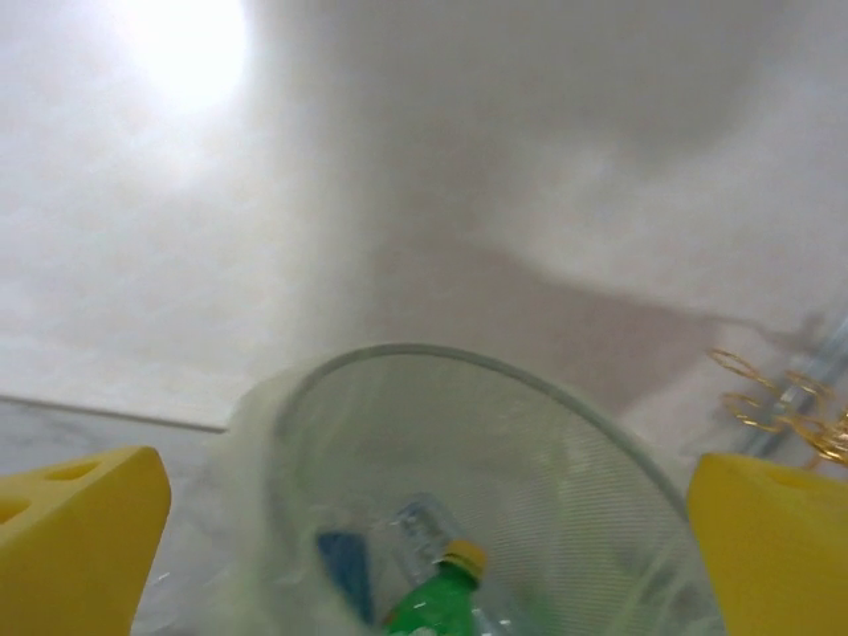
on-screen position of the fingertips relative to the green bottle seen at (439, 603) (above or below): above
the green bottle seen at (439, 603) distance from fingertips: 0.28 m
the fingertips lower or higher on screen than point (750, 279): lower
